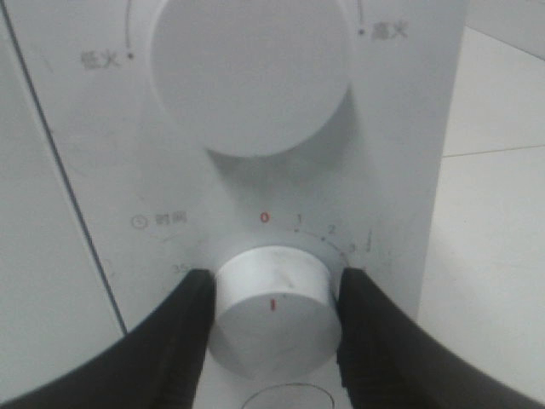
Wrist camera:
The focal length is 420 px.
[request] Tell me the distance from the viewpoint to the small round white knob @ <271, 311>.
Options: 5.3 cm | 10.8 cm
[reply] 10.8 cm
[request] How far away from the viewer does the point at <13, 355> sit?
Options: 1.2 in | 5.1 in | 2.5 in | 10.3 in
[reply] 5.1 in
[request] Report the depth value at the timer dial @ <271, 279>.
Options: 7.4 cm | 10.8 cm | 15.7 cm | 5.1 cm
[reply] 10.8 cm
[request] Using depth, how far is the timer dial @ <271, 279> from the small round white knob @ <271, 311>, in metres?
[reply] 0.008 m
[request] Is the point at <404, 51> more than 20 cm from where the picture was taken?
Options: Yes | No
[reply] No
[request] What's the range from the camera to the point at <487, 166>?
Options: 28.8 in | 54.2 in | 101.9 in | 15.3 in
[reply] 15.3 in
